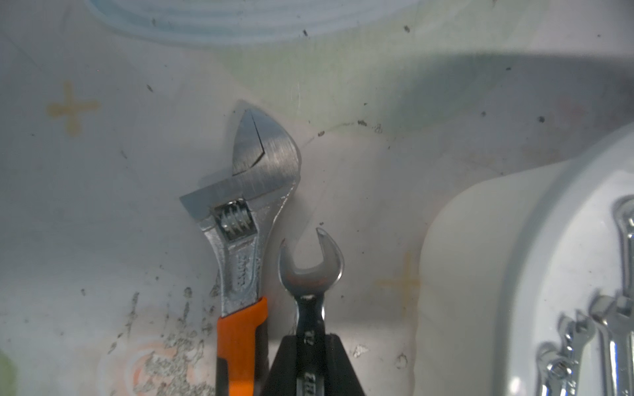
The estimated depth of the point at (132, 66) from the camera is 10.6 cm.
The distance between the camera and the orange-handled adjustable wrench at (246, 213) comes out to 10.1 cm.
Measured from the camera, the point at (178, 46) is 10.6 cm away.
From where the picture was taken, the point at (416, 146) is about 11.2 cm away.
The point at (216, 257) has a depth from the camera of 11.2 cm.
